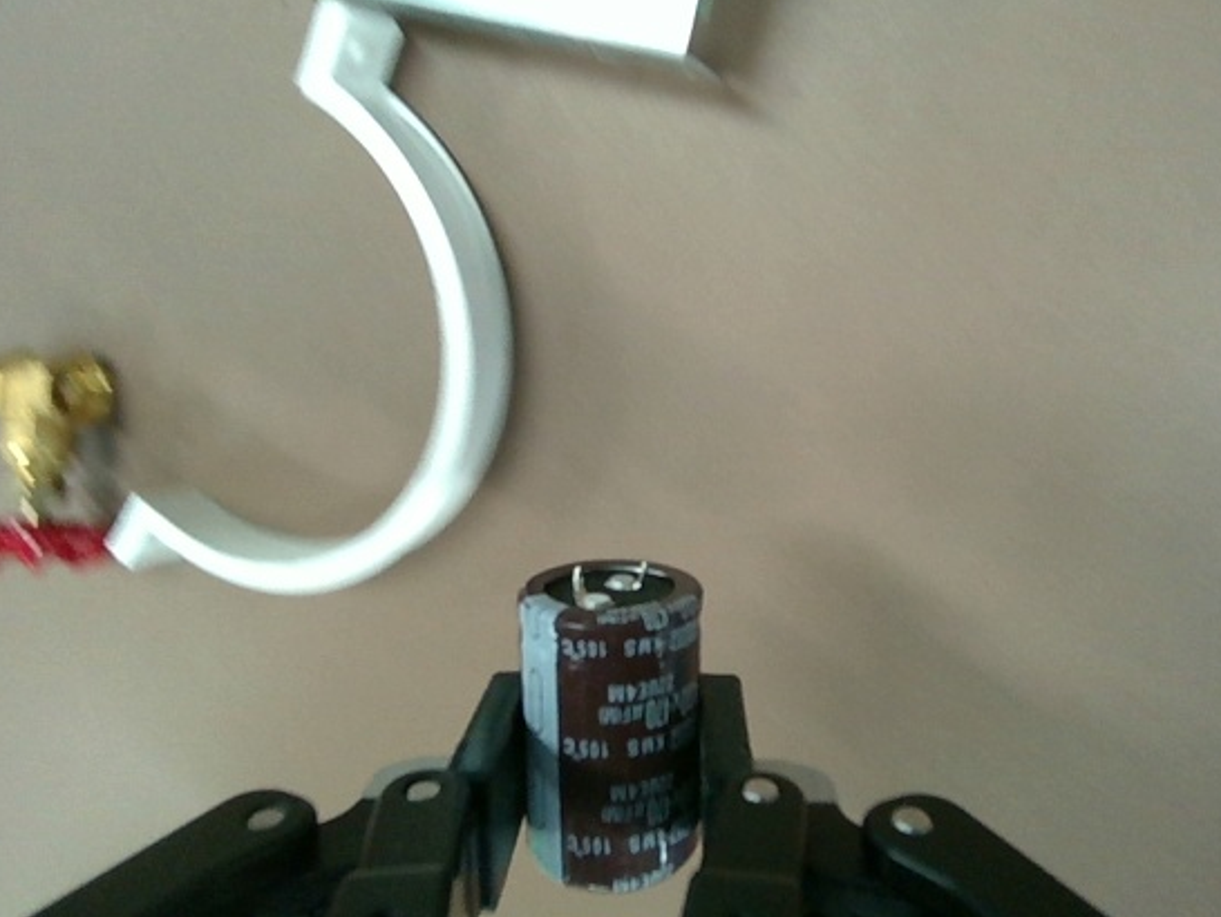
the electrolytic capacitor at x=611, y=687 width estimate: 2.7cm
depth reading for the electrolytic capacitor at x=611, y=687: 13.0cm
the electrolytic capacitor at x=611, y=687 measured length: 5.2cm
